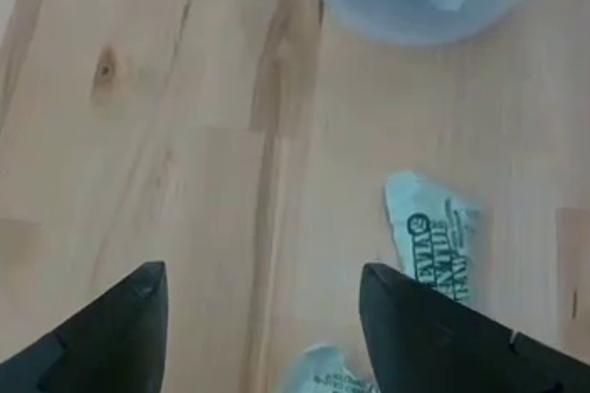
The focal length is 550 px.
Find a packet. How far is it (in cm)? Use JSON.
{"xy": [434, 217], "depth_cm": 18.5}
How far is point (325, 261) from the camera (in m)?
0.189
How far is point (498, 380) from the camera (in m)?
0.063
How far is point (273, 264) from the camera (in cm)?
19.0
